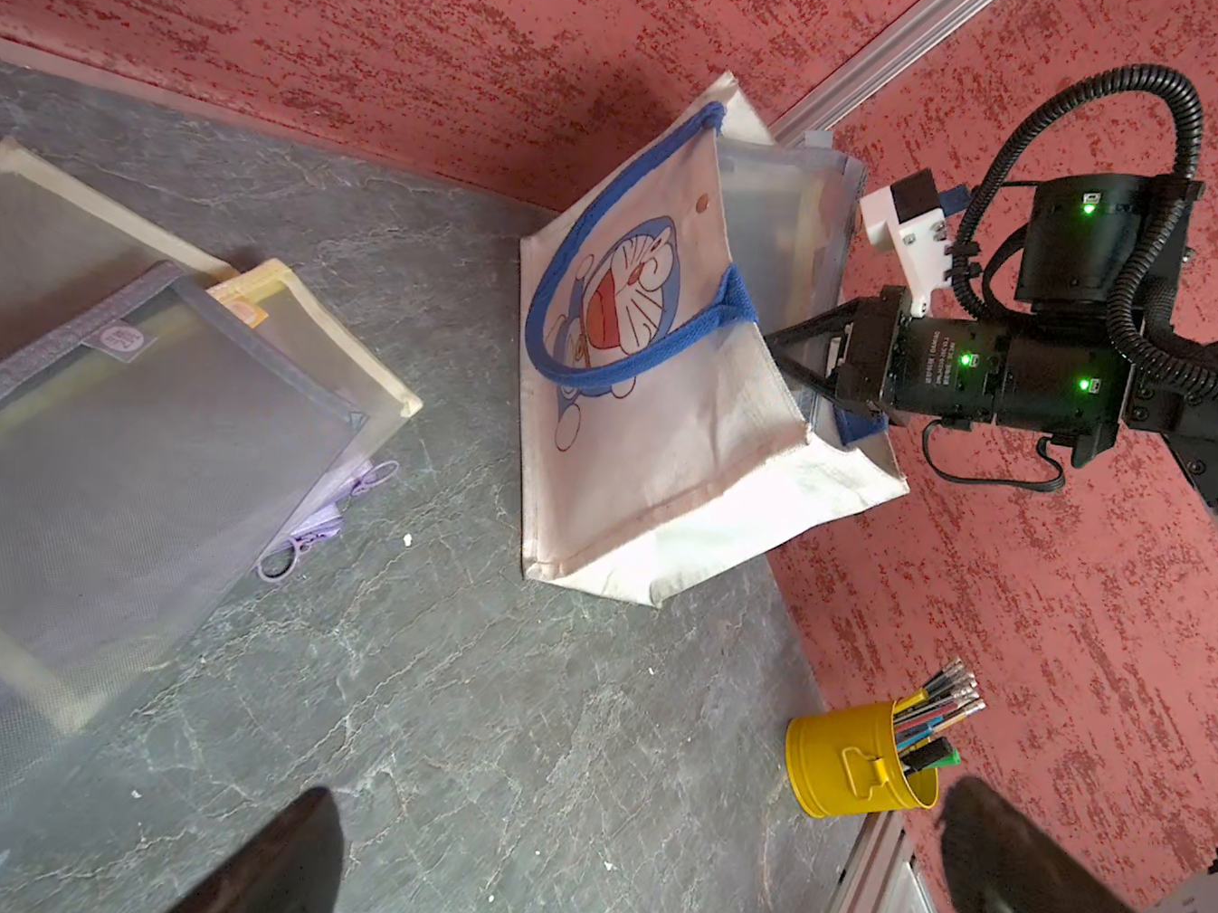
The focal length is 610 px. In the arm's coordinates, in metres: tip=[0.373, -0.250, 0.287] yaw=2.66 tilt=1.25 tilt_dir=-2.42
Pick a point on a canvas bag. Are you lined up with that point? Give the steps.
Canvas bag: pixel (666, 455)
Spot straight below the gripper: (145, 886)
Error right in the image ~ 0.161 m
Error up in the image ~ 0.219 m
Image right, in the arm's axes = (cos(yaw), sin(yaw)) = (cos(2.66), sin(2.66)) = (-0.886, 0.463)
Image up, in the arm's axes = (-sin(yaw), cos(yaw)) = (-0.463, -0.886)
Move = error right * image right + error up * image up = 0.161 * (-0.886, 0.463) + 0.219 * (-0.463, -0.886) = (-0.244, -0.119) m
Target = tip + move = (0.373, -0.250) + (-0.244, -0.119) = (0.129, -0.369) m
Distance to move = sqrt((-0.244)**2 + (-0.119)**2) = 0.271 m
Lined up (within 0.02 m)? 0.271 >= 0.02, so no
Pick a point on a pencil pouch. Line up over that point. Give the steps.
Pencil pouch: pixel (778, 211)
Spot straight below the gripper: (145, 886)
Error right in the image ~ 0.188 m
Error up in the image ~ 0.402 m
Image right, in the arm's axes = (cos(yaw), sin(yaw)) = (cos(2.66), sin(2.66)) = (-0.886, 0.463)
Image up, in the arm's axes = (-sin(yaw), cos(yaw)) = (-0.463, -0.886)
Move = error right * image right + error up * image up = 0.188 * (-0.886, 0.463) + 0.402 * (-0.463, -0.886) = (-0.353, -0.269) m
Target = tip + move = (0.373, -0.250) + (-0.353, -0.269) = (0.020, -0.519) m
Distance to move = sqrt((-0.353)**2 + (-0.269)**2) = 0.444 m
Lined up before moving (within 0.02 m)? 0.444 >= 0.02, so no
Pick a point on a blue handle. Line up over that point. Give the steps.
Blue handle: pixel (737, 303)
Spot straight below the gripper: (145, 886)
Error right in the image ~ 0.123 m
Error up in the image ~ 0.254 m
Image right, in the arm's axes = (cos(yaw), sin(yaw)) = (cos(2.66), sin(2.66)) = (-0.886, 0.463)
Image up, in the arm's axes = (-sin(yaw), cos(yaw)) = (-0.463, -0.886)
Move = error right * image right + error up * image up = 0.123 * (-0.886, 0.463) + 0.254 * (-0.463, -0.886) = (-0.227, -0.168) m
Target = tip + move = (0.373, -0.250) + (-0.227, -0.168) = (0.146, -0.418) m
Distance to move = sqrt((-0.227)**2 + (-0.168)**2) = 0.282 m
Lined up before moving (within 0.02 m)? 0.282 >= 0.02, so no
